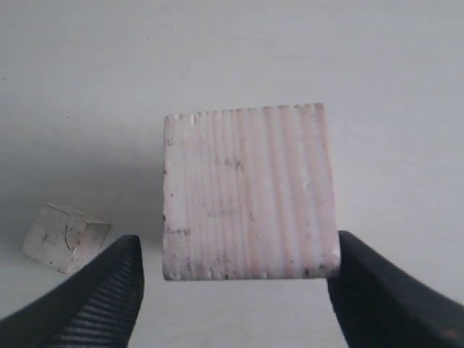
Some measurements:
Find the left/right offset of the small cube at pixel column 250, row 206 relative to the tips of the gripper.
right by 4 millimetres

Compute the up-down displacement of the small cube at pixel column 250, row 206 from the gripper's pointing axis in the gripper's own frame.
up by 26 millimetres

